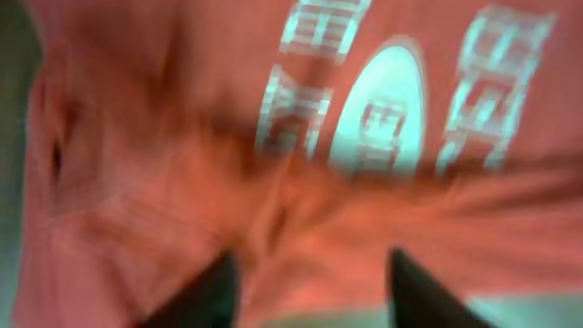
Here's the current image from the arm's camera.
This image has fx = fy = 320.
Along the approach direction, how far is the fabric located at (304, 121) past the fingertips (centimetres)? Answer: 11.9cm
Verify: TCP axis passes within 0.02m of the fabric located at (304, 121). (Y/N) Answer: Y
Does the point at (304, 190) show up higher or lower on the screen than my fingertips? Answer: higher
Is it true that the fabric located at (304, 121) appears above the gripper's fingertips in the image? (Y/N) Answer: Y
